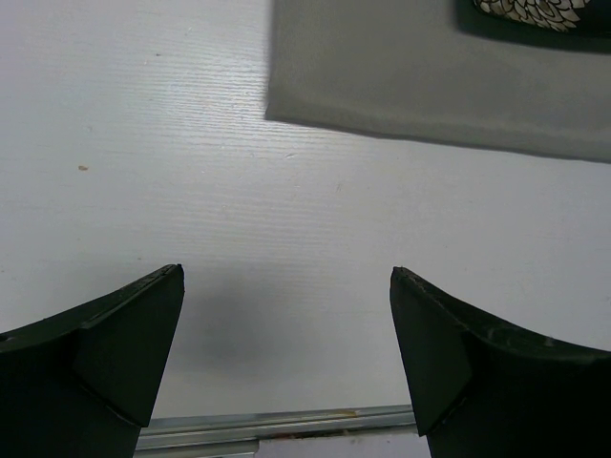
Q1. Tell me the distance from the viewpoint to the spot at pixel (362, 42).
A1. approx. 11.6 in

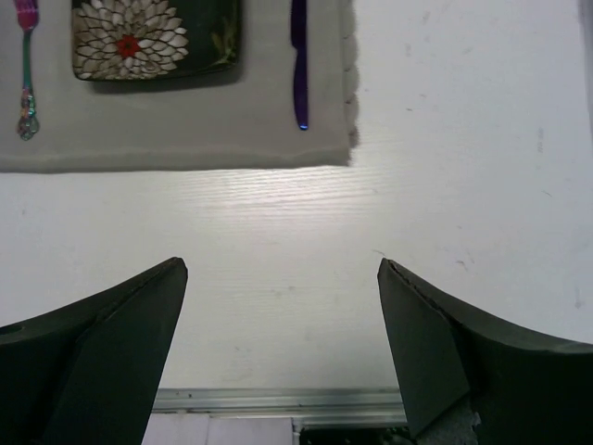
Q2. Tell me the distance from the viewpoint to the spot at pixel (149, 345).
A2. approx. 4.5 in

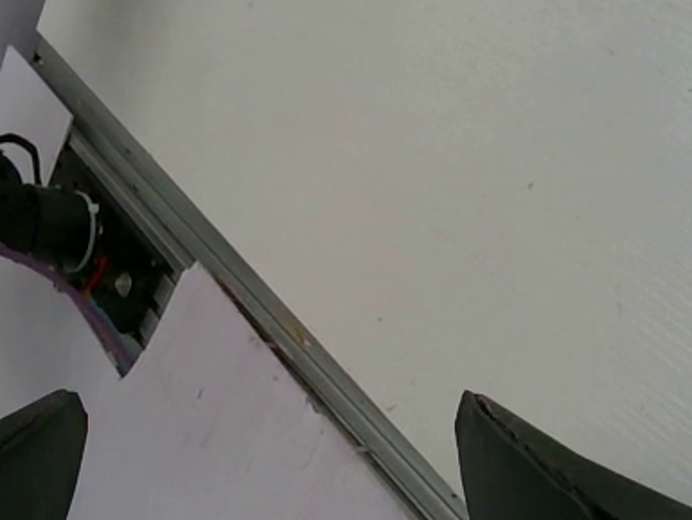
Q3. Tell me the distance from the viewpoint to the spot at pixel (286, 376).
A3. approx. 16.0 in

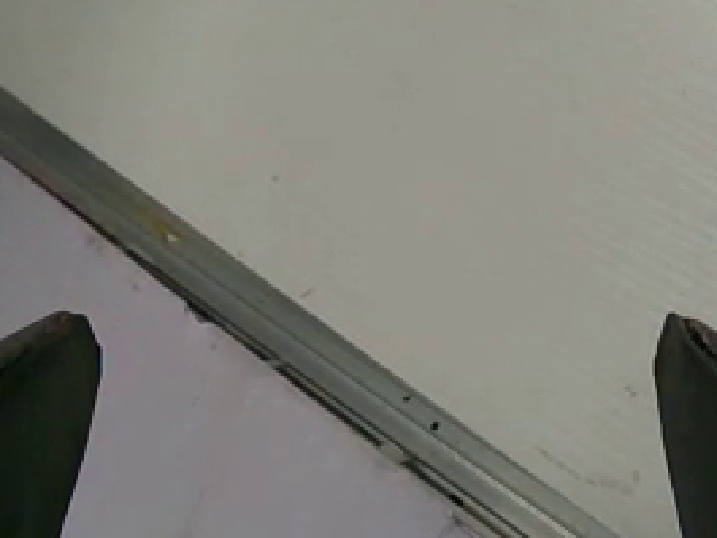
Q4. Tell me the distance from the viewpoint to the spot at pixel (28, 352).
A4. approx. 5.1 in

